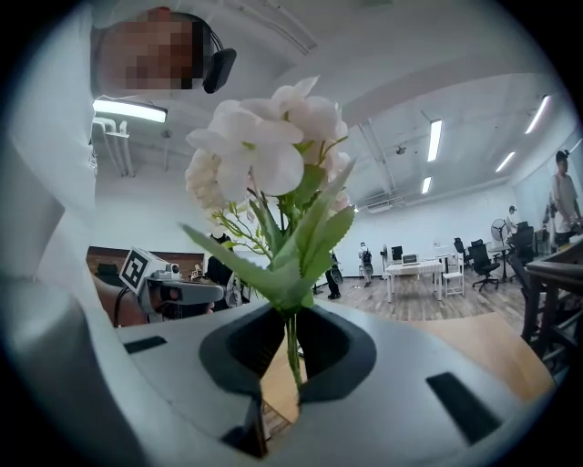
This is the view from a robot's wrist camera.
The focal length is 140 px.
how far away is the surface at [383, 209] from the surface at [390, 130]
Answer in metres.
3.404 metres
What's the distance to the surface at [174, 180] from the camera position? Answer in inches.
85.9 inches
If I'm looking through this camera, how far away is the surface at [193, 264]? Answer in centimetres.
233.3 centimetres
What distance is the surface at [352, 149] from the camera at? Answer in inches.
103.1 inches
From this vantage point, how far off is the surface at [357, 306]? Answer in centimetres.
262.7 centimetres
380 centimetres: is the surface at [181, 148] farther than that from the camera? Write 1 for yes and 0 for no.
0
